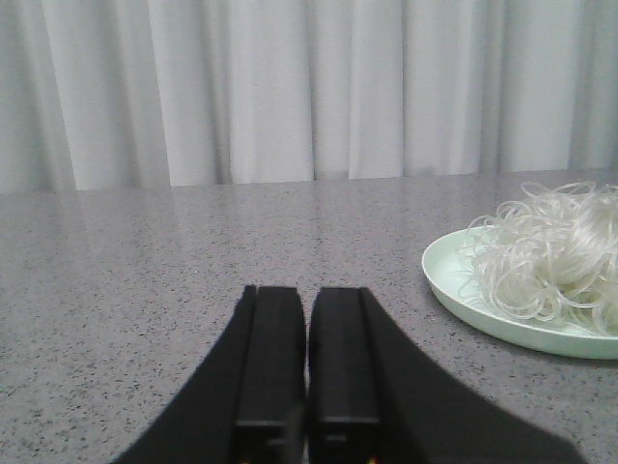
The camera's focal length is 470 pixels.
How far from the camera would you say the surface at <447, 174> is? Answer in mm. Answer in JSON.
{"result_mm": 721}
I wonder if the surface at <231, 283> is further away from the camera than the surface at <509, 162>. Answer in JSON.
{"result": false}
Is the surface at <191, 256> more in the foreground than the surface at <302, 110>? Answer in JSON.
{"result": true}
